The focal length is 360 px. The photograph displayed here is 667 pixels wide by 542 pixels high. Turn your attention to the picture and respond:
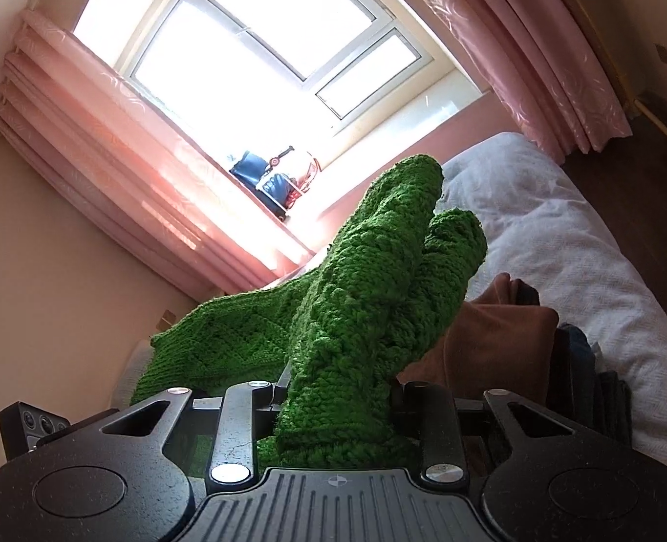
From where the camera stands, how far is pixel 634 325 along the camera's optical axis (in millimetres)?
315

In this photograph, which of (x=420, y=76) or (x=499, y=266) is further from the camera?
(x=420, y=76)

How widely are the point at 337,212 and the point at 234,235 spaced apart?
1.833ft

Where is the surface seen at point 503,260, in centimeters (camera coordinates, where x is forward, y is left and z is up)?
(59.1, -29.6, 1.9)

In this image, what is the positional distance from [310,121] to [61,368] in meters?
2.146

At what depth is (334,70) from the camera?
204.3 centimetres

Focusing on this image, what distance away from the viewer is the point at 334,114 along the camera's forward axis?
2.282m

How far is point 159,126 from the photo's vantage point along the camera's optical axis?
61.16 inches

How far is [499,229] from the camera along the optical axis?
25.66 inches

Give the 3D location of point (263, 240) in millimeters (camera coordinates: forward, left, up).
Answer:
(1902, 367, 162)

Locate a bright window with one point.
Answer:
(259, 40)

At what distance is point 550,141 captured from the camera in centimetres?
129.0

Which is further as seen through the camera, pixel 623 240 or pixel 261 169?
pixel 261 169

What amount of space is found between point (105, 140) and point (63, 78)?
48.3 cm

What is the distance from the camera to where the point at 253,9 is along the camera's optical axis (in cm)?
181.2

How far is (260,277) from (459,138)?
129.0 centimetres

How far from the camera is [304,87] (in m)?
2.113

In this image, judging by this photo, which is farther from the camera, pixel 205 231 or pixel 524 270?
pixel 205 231
